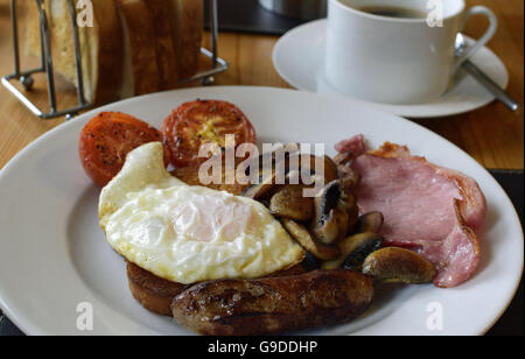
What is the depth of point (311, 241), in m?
0.284
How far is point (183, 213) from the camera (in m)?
0.282
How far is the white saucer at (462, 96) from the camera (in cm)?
47.3
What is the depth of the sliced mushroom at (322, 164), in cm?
33.4
